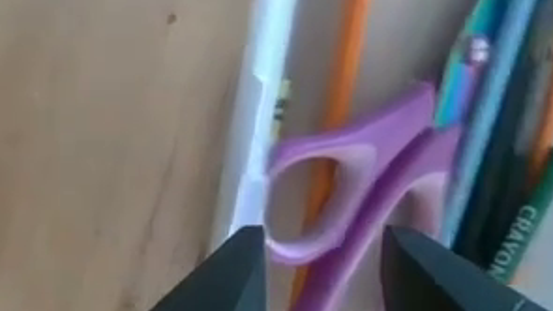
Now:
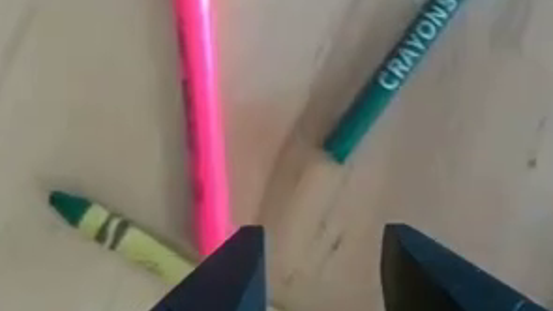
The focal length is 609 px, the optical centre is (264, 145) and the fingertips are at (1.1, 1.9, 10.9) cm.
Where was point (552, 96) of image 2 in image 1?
out of view
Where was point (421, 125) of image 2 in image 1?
out of view
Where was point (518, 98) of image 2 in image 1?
out of view
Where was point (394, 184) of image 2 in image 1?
[11, 46]
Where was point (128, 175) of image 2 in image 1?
out of view
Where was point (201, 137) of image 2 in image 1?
out of view
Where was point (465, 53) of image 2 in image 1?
out of view
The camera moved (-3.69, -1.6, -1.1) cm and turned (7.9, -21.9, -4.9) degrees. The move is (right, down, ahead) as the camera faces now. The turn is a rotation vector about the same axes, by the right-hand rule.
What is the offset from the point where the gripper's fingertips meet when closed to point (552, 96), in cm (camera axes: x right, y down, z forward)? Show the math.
In image 1: out of view, so can't triangulate
Estimated depth ≈ 17.4 cm
Right of the camera = (x − centre x) × depth ÷ focal length = (552 − 264) × 17.4 ÷ 609 = 8.2 cm
Down from the camera = (y − centre y) × depth ÷ focal length = (96 − 145) × 17.4 ÷ 609 = -1.4 cm
From the fingertips = (right, down, depth) − fingertips = (8.2, -1.4, 17.4) − (1.1, 1.9, 10.9) = (7.1, -3.3, 6.5) cm
Is that point where the fingertips would close? no
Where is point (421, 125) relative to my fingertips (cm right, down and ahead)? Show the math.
In image 1: out of view, so can't triangulate
Estimated depth ≈ 17.2 cm
Right of the camera = (x − centre x) × depth ÷ focal length = (421 − 264) × 17.2 ÷ 609 = 4.4 cm
Down from the camera = (y − centre y) × depth ÷ focal length = (125 − 145) × 17.2 ÷ 609 = -0.6 cm
From the fingertips = (right, down, depth) − fingertips = (4.4, -0.6, 17.2) − (1.1, 1.9, 10.9) = (3.3, -2.5, 6.3) cm
Is that point where the fingertips would close? no
